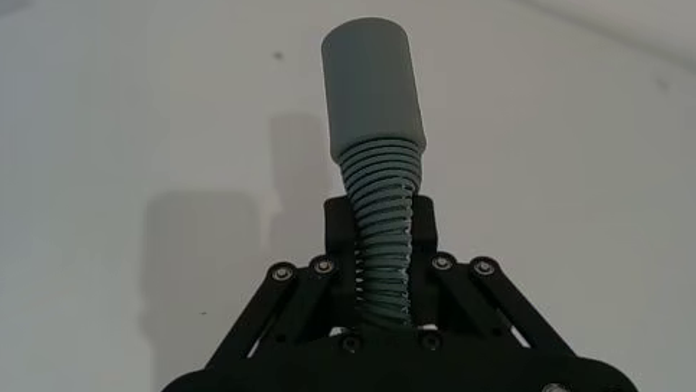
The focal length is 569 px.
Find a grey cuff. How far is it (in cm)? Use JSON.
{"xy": [372, 84], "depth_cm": 17.2}
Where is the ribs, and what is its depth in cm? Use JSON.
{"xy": [380, 185], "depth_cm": 16.3}
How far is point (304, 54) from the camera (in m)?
0.30
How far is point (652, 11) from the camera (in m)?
0.36
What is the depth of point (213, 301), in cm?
22.3
